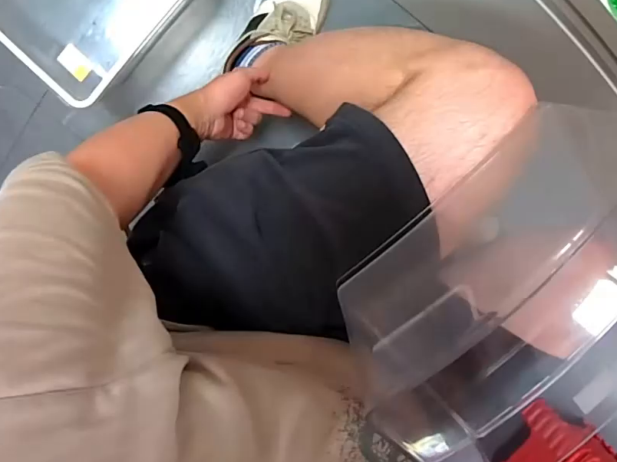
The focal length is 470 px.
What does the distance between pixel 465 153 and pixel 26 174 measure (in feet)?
1.07

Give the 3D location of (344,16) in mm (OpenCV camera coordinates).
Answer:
(71, -375, 777)

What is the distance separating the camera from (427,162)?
36.3 cm

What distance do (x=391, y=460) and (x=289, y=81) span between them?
1.402ft

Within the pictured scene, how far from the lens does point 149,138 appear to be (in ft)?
1.35

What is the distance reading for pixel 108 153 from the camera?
366mm

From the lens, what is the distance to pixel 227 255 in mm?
395

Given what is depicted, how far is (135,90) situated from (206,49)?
0.485 feet

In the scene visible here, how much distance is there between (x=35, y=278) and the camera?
0.20 meters

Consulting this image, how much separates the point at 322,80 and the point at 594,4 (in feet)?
1.07

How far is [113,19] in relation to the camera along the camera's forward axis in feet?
2.25

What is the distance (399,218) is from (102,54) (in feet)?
2.00

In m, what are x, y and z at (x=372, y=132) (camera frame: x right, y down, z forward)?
(0.055, -0.083, 0.396)

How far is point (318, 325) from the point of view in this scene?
390 millimetres

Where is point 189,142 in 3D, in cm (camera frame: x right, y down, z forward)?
(-12.7, -9.4, 48.6)

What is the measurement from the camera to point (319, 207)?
15.15 inches

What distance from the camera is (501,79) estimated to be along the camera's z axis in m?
0.37
